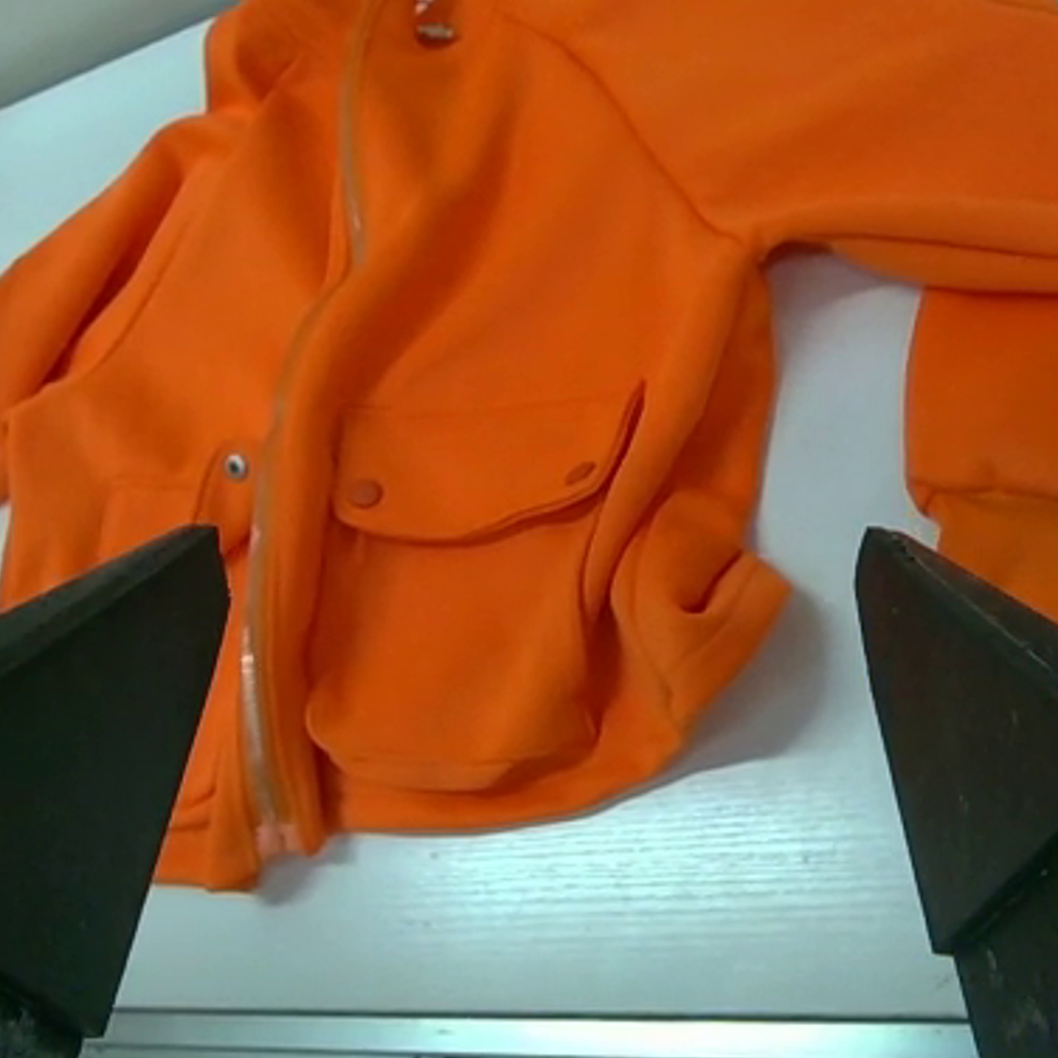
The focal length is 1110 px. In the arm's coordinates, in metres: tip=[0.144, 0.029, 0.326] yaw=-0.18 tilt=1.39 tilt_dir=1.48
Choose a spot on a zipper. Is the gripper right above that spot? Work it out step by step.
Zipper: at (268, 786)
Spot straight below the gripper: (956, 840)
Gap right in the image ≈ -0.284 m
Gap up in the image ≈ 0.033 m
Image right, in the arm's axes = (cos(yaw), sin(yaw)) = (cos(-0.18), sin(-0.18)) = (0.984, -0.179)
Image up, in the arm's axes = (-sin(yaw), cos(yaw)) = (0.179, 0.984)
Move = gap right × image right + gap up × image up = -0.284 × (0.984, -0.179) + 0.033 × (0.179, 0.984) = (-0.274, 0.083) m
New position = tip + move = (0.144, 0.029) + (-0.274, 0.083) = (-0.130, 0.112) m
Length of the move = √((-0.274)² + 0.083²) = 0.286 m
Lined up (within 0.02 m)? 0.286 ≥ 0.02, so no
